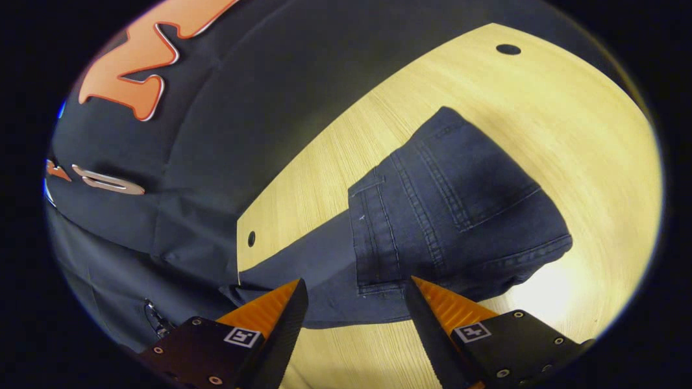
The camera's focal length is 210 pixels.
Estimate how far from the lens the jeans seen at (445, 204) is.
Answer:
18.3 cm
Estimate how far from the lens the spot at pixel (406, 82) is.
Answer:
35.0 cm
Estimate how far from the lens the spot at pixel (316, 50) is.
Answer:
27.7 cm
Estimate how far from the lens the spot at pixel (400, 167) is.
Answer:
23.3 cm
